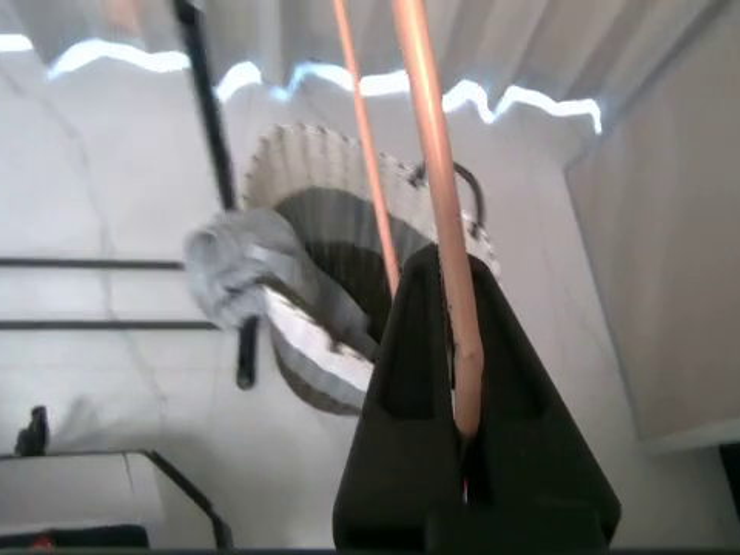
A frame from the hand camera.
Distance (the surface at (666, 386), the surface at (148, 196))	51.2 inches
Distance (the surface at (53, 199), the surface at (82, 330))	13.8 inches
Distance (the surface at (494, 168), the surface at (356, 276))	23.2 inches
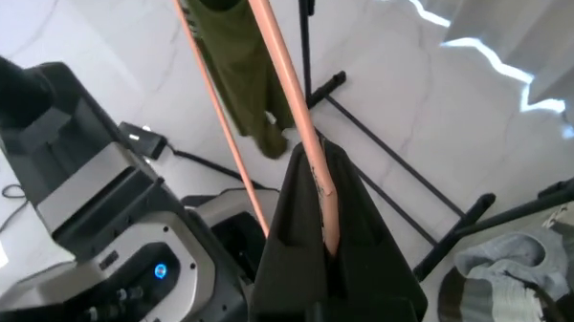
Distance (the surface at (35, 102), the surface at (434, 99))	50.2 inches
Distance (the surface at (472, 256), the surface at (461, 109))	30.5 inches
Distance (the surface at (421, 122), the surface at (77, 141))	45.2 inches
